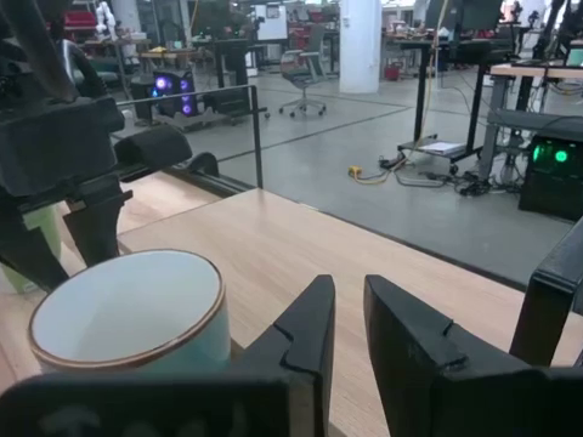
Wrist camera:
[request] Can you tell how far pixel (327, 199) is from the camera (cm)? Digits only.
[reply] 267.3
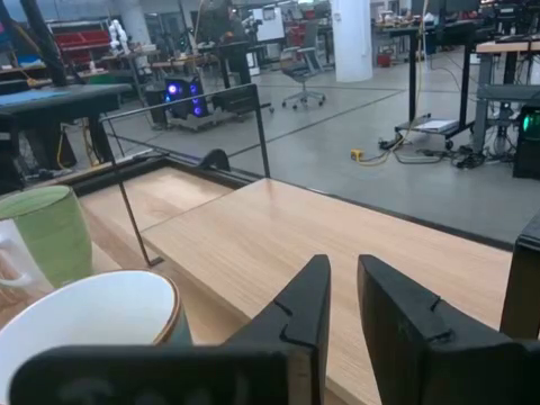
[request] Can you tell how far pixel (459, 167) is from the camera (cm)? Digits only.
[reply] 254.2
